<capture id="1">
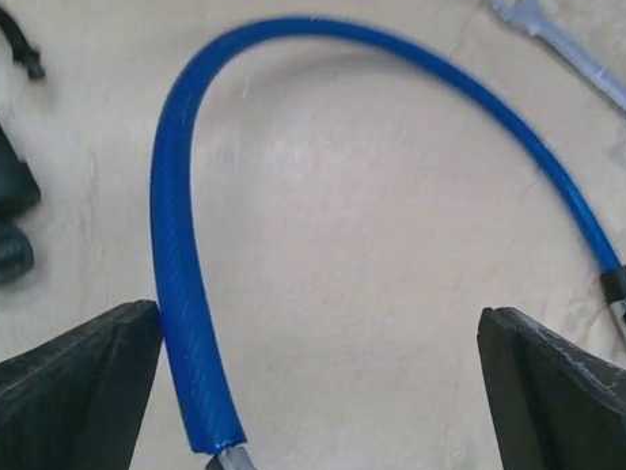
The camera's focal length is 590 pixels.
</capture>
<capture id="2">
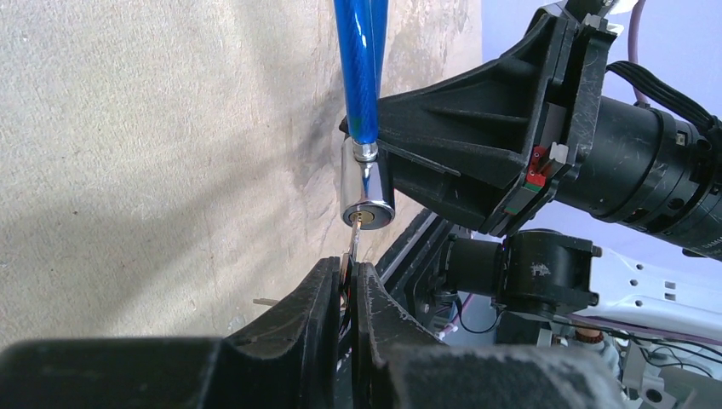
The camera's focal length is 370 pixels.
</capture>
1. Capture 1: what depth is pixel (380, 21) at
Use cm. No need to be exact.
37 centimeters
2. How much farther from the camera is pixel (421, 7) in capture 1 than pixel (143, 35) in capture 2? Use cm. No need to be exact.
25 centimeters
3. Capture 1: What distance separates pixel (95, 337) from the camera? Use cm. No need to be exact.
11 centimeters
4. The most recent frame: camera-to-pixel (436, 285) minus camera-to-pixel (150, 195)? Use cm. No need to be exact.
27 centimeters
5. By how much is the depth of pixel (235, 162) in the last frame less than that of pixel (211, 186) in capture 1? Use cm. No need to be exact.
14 centimeters
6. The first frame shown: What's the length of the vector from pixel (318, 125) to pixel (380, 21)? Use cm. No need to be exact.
9 centimeters
